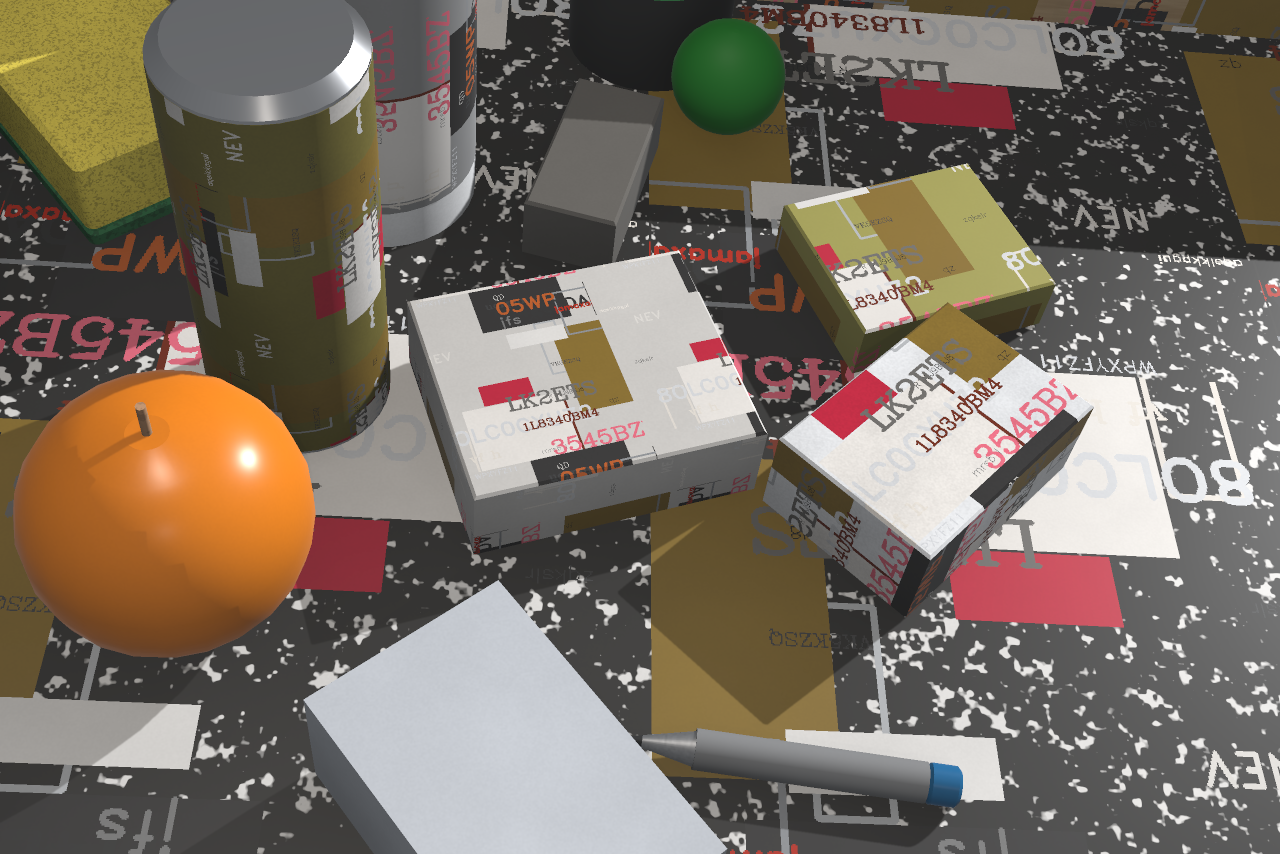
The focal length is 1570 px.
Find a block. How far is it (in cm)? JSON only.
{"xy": [592, 175], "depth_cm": 50.9}
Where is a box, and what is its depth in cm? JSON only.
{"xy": [910, 260], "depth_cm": 50.3}
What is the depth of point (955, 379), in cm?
45.9
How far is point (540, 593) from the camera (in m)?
0.44
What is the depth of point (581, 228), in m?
0.50
